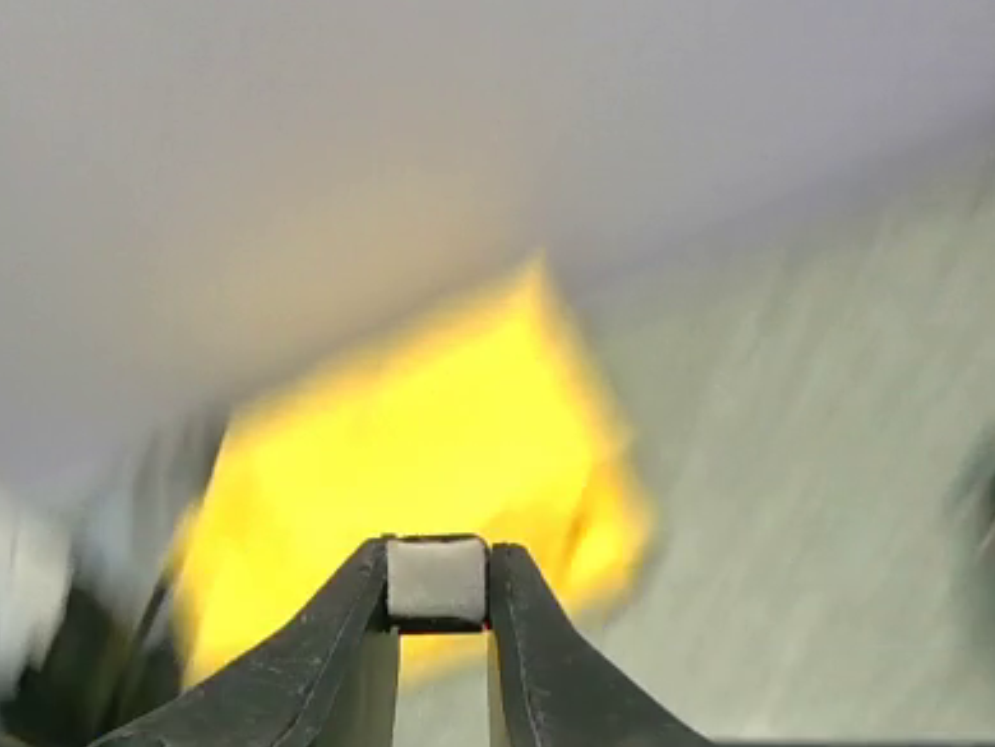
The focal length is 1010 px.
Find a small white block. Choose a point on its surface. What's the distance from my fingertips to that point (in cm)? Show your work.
Where the fingertips would meet: pixel (442, 565), depth: about 14.9 cm
Small white block: pixel (437, 577), depth: about 12.2 cm
Forward = object depth - fingertip depth = 12.2 - 14.9 = -2.7 cm
Right of the fingertips: about 0.0 cm
Down from the fingertips: about -0.2 cm
Straight-line distance = sqrt(forward^2 + right^2 + down^2) = sqrt((-2.7)^2 + 0.0^2 + (-0.2)^2) = 2.7 cm
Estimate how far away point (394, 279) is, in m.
0.77
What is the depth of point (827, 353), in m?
0.72
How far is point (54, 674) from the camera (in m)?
0.49
